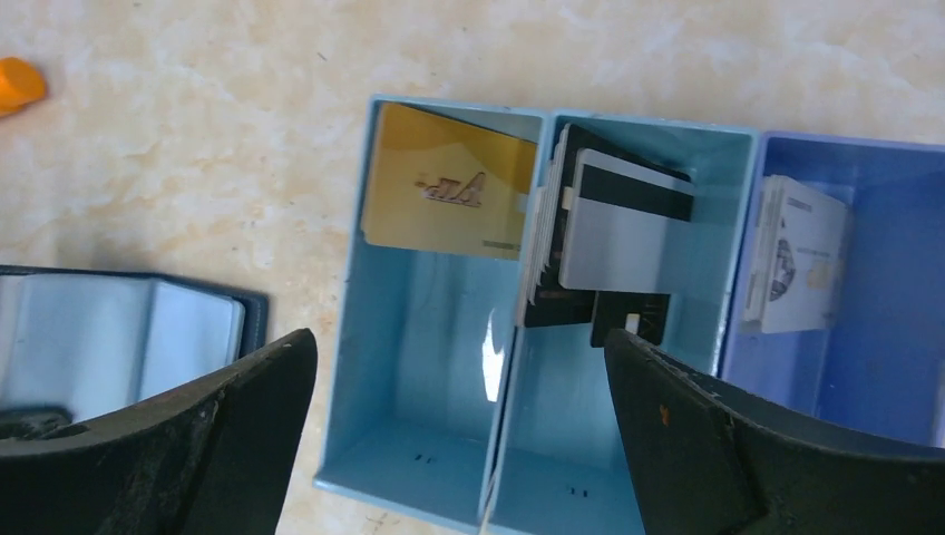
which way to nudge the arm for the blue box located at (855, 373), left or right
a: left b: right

b

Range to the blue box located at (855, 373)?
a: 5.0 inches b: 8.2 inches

b

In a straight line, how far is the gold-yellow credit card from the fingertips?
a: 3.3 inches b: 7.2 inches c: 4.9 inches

a

